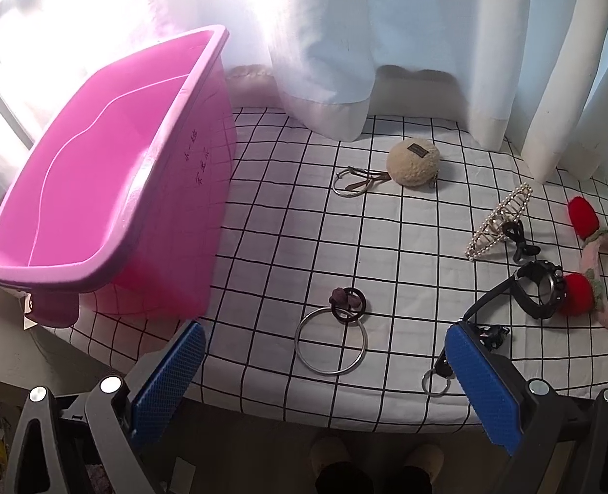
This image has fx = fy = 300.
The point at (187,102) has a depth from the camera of 21.0 centimeters.
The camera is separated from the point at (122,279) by 18.7 centimeters.
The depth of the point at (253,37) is 36.5 centimeters.
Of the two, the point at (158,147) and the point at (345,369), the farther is the point at (345,369).
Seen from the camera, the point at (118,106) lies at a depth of 37.9 centimeters.
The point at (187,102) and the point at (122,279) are 14.7 centimeters apart.
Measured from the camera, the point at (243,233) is 36.4 centimeters away.
